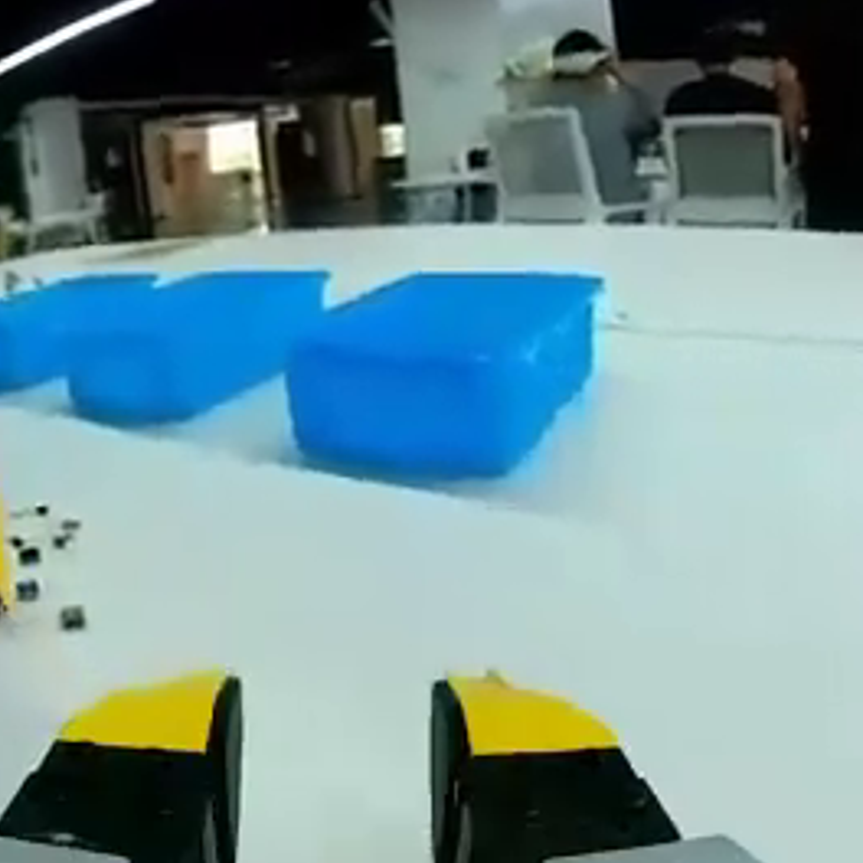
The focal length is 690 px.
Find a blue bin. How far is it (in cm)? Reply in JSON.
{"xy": [210, 335], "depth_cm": 39.2}
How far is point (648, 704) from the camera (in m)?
0.142
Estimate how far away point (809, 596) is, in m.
0.163
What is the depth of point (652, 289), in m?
0.568
